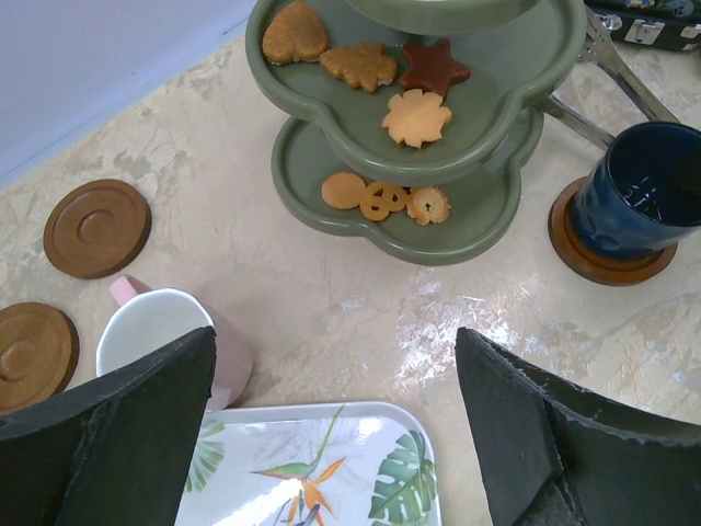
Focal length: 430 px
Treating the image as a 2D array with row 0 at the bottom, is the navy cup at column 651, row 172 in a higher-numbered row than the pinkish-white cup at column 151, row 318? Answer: Yes
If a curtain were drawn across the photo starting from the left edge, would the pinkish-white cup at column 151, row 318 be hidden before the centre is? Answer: Yes
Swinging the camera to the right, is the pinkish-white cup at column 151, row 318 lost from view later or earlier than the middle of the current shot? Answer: Earlier
